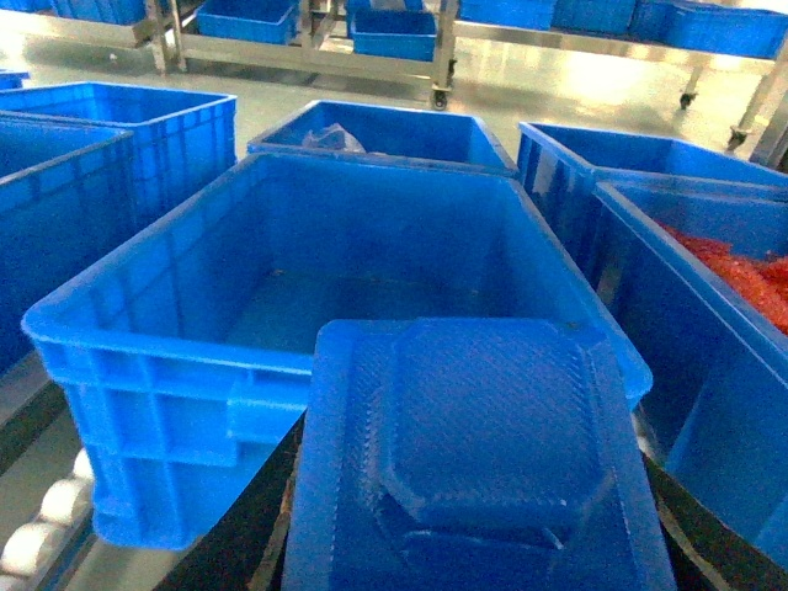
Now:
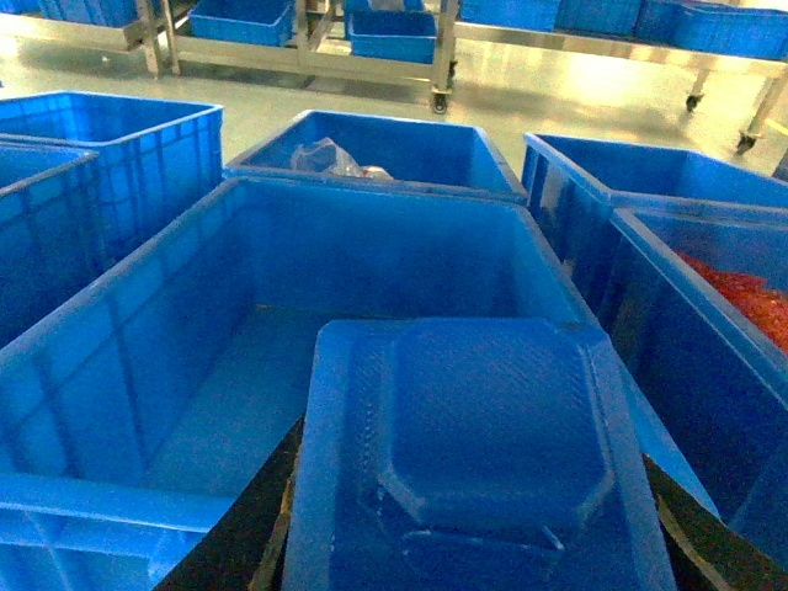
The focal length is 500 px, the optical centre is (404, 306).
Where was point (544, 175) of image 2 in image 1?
[537, 160]
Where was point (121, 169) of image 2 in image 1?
[149, 149]
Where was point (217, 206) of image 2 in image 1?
[244, 174]
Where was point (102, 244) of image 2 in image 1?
[134, 215]
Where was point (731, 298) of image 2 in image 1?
[702, 259]
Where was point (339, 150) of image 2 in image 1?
[347, 135]
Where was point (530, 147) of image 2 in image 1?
[524, 135]
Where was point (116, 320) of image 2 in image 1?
[171, 255]
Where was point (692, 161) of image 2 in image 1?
[675, 148]
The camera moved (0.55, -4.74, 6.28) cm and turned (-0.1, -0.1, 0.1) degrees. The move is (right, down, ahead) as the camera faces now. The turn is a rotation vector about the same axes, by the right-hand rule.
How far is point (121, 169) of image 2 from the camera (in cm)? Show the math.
Same point in image 1: (149, 149)
Lens distortion: small
Without the rotation = (149, 149) rotated by (0.1, 0.1, -0.1) degrees = (150, 149)
Shift in x = 150 − 121 = 29 px
Pixels from centre = 150 − 404 = -254 px
Depth = (focal length × move right − pixels from centre × move ahead) / shift = (500 × 0.55 − (-254) × 6.28) / 29 = (275 − (-1595.12)) / 29 = 1870.12 / 29 = 64.5 cm
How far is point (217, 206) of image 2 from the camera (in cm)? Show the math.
Same point in image 1: (244, 174)
Lens distortion: small
Without the rotation = (244, 174) rotated by (0.1, 0.1, -0.1) degrees = (245, 173)
Shift in y = 173 − 206 = -33 px
Pixels from centre = 173 − 306 = -133 px
Depth = (focal length × move down − pixels from centre × move ahead) / shift = (500 × (-4.74) − (-133) × 6.28) / (-33) = (-2370 − (-835.24)) / (-33) = -1534.76 / (-33) = 46.5 cm
